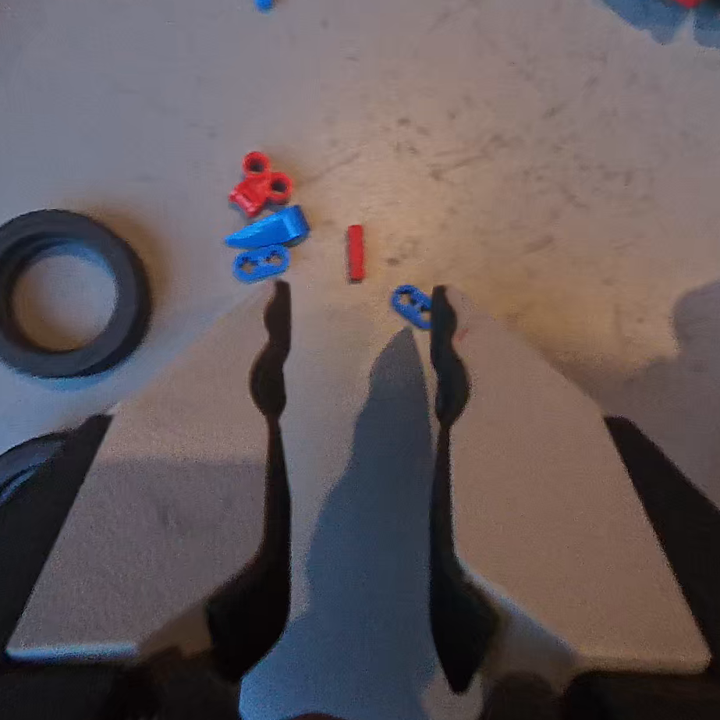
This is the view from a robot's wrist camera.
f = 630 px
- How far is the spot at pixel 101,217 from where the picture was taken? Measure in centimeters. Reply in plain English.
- From the lens, the spot at pixel 101,217 is about 17.2 cm away.
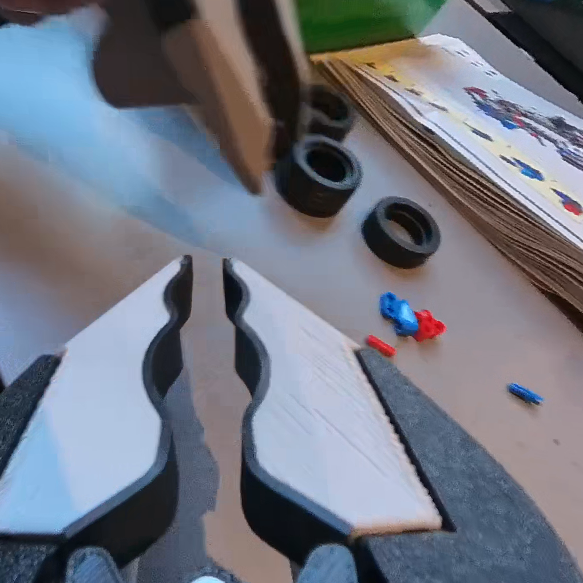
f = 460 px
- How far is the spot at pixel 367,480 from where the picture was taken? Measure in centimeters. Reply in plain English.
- From the lens, the spot at pixel 367,480 is about 7.2 cm away.
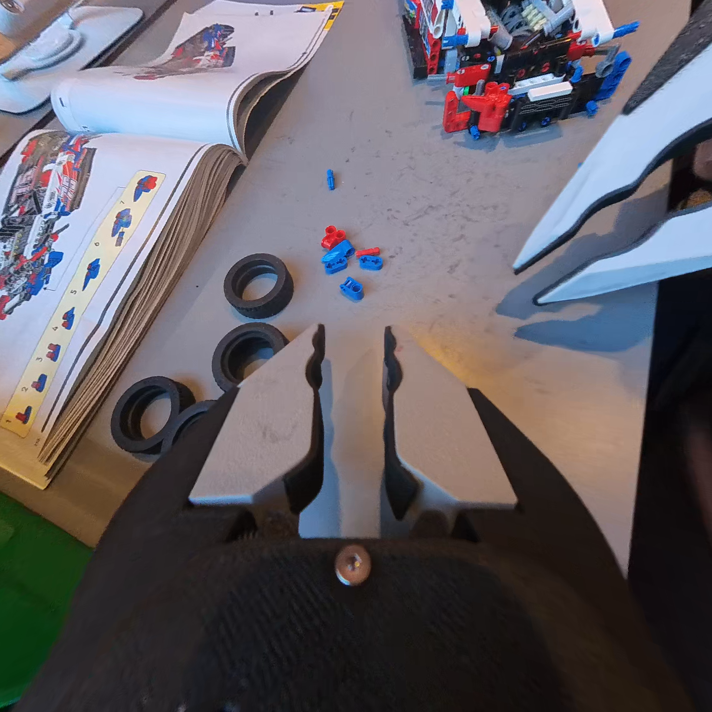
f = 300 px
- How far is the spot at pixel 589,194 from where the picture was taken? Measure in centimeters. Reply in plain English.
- From the lens, the spot at pixel 589,194 is about 12.1 cm away.
